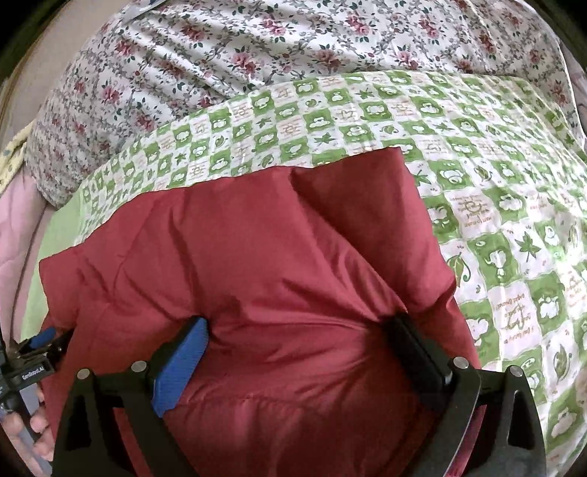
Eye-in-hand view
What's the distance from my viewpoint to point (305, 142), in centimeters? 28.0 centimeters
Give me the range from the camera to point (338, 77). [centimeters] 31.2 centimeters
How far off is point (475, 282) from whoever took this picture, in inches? 4.8 inches
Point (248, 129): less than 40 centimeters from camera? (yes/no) Yes
